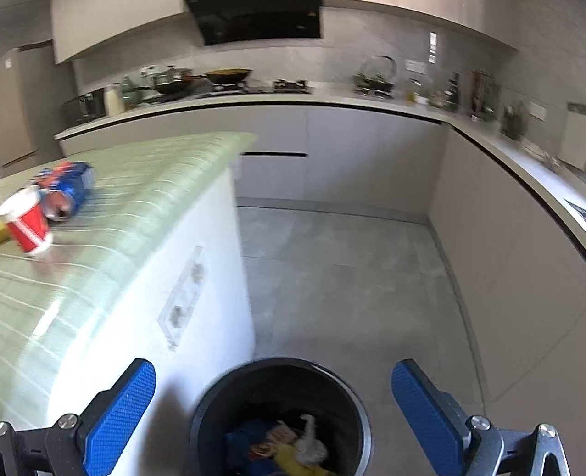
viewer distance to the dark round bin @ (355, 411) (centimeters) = 30.6
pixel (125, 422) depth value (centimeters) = 6.7
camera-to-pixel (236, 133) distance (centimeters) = 65.2
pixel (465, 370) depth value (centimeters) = 98.4
